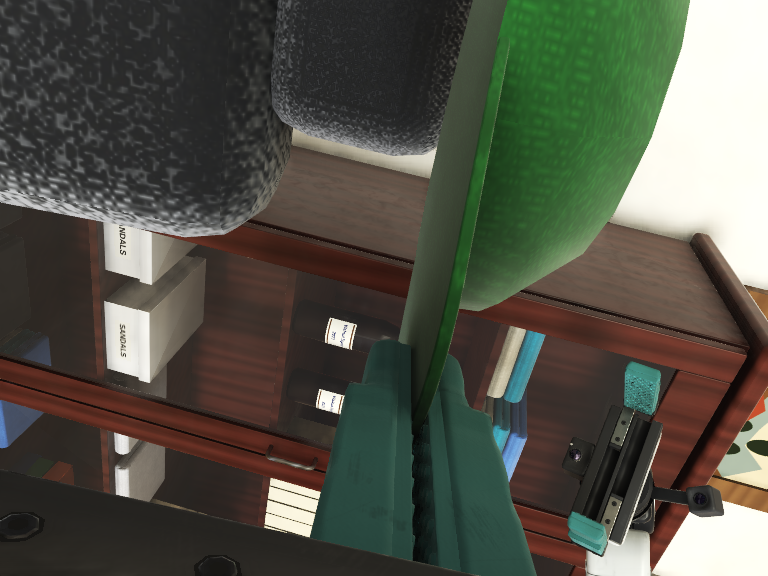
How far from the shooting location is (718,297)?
46.99 inches

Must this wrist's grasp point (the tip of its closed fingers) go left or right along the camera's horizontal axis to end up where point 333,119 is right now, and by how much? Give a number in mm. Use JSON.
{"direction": "left", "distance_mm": 40}

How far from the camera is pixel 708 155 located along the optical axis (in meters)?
1.345

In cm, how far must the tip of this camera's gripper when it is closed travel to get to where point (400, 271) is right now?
89.6

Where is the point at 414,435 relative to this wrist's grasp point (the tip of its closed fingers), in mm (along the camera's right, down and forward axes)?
(0, 5, -43)

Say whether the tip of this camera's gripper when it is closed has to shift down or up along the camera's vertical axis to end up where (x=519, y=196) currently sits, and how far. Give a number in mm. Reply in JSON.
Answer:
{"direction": "up", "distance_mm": 51}

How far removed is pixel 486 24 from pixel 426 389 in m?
0.110

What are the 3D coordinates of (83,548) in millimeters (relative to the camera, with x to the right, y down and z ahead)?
(-30, 26, 62)

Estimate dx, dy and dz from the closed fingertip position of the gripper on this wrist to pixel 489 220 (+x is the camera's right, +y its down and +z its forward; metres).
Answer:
(0.020, -0.046, -0.023)

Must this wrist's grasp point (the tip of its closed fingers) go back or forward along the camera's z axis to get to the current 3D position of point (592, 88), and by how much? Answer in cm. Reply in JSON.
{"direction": "back", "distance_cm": 4.1}

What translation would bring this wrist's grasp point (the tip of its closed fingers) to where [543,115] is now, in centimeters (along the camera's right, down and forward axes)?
(3.0, -6.8, -4.0)

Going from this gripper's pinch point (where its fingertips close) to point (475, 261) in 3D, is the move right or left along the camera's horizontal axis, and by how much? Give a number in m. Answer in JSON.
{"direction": "right", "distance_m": 0.019}

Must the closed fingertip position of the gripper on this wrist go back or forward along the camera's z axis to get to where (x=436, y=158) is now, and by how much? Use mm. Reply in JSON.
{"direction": "forward", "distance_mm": 100}

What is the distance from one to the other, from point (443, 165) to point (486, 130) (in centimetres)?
9.2

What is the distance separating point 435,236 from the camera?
18.6cm

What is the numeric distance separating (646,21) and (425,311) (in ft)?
0.286

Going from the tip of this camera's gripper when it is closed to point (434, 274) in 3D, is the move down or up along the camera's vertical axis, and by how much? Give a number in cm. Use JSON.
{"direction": "up", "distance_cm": 3.2}

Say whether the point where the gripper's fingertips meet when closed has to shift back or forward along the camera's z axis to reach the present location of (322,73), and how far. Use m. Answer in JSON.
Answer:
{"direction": "forward", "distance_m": 0.201}

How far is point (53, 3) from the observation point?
0.359 meters

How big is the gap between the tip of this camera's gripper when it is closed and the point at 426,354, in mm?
49
